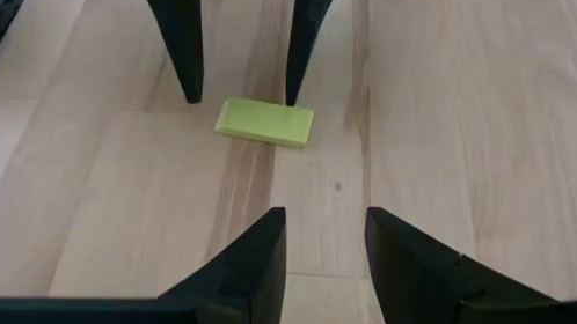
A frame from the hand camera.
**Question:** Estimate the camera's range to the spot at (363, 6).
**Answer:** Roughly 0.232 m from the viewpoint.

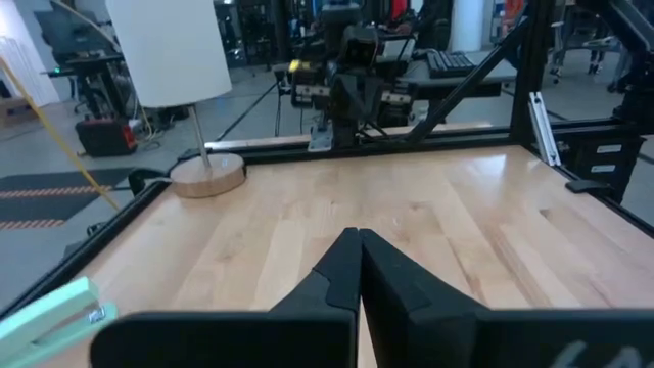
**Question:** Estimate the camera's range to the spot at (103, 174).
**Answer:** Roughly 3.140 m from the viewpoint.

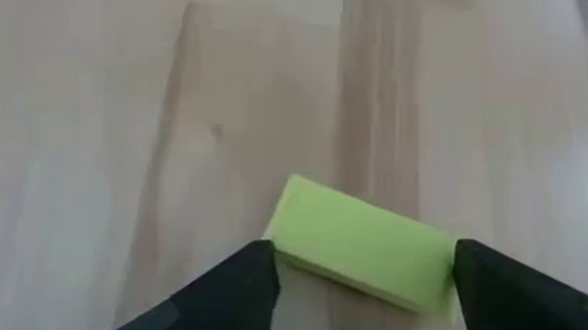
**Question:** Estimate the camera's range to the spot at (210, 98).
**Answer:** Roughly 0.120 m from the viewpoint.

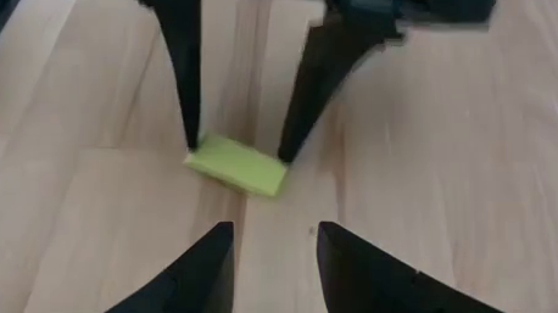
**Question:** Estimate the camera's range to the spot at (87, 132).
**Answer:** Roughly 0.212 m from the viewpoint.

